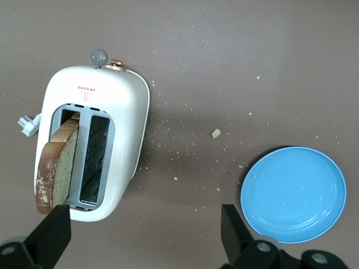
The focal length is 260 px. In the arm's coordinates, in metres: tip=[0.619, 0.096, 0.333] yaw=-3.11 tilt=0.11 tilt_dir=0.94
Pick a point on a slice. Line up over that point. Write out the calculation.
Slice: at (58, 163)
Spot straight below the gripper: (169, 114)
Offset right in the image ≈ -0.118 m
Offset up in the image ≈ -0.015 m
Image right, in the arm's axes = (cos(yaw), sin(yaw)) = (cos(-3.11), sin(-3.11)) = (-1.000, -0.032)
Image up, in the arm's axes = (-sin(yaw), cos(yaw)) = (0.032, -1.000)
Move = offset right × image right + offset up × image up = -0.118 × (-1.000, -0.032) + (-0.015) × (0.032, -1.000) = (0.118, 0.019) m
Target = tip + move = (0.619, 0.096) + (0.118, 0.019) = (0.737, 0.115) m
Length of the move = √(0.118² + 0.019²) = 0.120 m
Already lined up (within 0.02 m)? 0.120 ≥ 0.02, so no
